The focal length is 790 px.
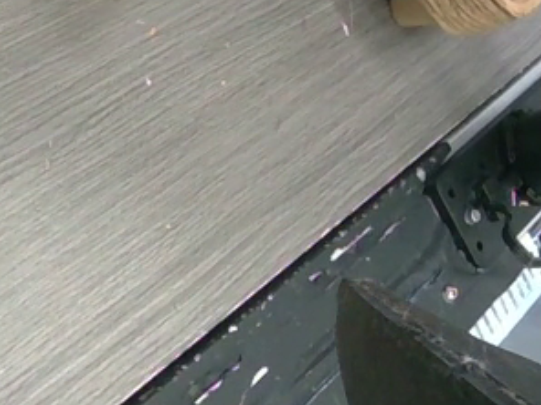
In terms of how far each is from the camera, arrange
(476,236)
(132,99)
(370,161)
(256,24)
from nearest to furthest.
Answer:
1. (132,99)
2. (256,24)
3. (370,161)
4. (476,236)

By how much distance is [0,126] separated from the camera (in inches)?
14.08

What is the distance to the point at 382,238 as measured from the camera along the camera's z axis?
1.668 ft

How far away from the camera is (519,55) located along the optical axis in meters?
0.637

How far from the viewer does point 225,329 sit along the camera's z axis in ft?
1.388

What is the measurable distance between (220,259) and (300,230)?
6.1 centimetres

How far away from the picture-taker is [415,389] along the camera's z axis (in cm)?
11.7

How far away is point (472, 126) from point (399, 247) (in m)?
0.122

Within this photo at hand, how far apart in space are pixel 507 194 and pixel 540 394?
0.501 meters

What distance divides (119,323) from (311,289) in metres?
0.127

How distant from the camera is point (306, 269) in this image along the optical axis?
46.4 centimetres

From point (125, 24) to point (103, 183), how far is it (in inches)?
3.50

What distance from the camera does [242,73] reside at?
1.507ft

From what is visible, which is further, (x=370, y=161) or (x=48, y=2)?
(x=370, y=161)

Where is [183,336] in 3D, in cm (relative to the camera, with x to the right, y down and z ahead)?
(-4.5, 6.9, 40.3)

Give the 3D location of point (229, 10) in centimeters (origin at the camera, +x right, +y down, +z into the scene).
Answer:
(-2.5, -11.2, 46.2)

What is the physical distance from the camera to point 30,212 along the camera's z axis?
1.183 feet

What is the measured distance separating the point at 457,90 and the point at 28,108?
1.067 feet

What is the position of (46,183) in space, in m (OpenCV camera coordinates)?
(-0.108, -0.009, 0.368)

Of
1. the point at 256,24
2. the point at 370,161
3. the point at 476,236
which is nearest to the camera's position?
the point at 256,24

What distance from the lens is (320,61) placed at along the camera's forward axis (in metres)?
0.502

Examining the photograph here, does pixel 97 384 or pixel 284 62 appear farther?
pixel 284 62

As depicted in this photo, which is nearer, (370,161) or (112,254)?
(112,254)
